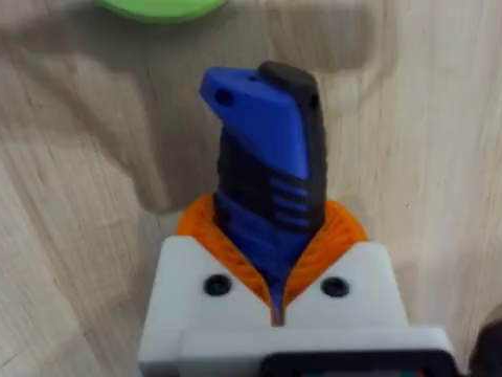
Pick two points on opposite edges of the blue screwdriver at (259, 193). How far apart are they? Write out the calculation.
Physical size ≈ 5.0 cm
Opposite edges: (214, 199), (325, 185)
Apparent size = √((325 - 214)² + (199 - 185)²) = 112 px
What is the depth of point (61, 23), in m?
0.17
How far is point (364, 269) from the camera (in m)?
0.15
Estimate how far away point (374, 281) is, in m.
0.14
